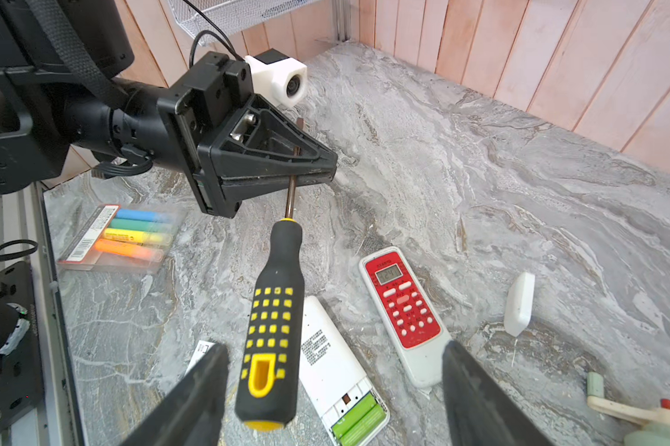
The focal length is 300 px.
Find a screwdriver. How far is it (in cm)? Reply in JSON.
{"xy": [266, 396], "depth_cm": 10.3}
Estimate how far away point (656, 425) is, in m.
0.226
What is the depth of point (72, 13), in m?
0.168
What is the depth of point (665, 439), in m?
0.210
